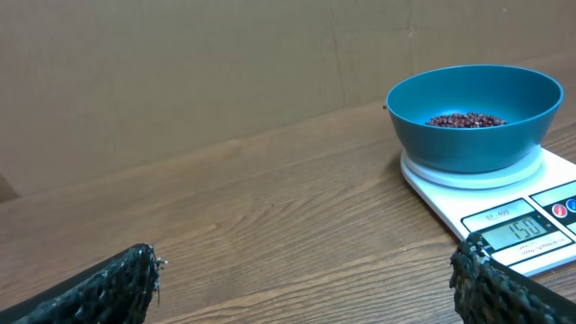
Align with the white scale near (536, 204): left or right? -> Right.
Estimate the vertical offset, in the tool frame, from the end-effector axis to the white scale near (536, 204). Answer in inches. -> Down 3.8 in.
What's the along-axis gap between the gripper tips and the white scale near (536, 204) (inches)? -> 6.5 in.
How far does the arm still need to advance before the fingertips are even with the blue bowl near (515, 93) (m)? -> 0.282 m.
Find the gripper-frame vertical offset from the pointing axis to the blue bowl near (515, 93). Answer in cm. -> Down 2.5 cm.
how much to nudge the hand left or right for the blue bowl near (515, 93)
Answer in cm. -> Right 24.0 cm.
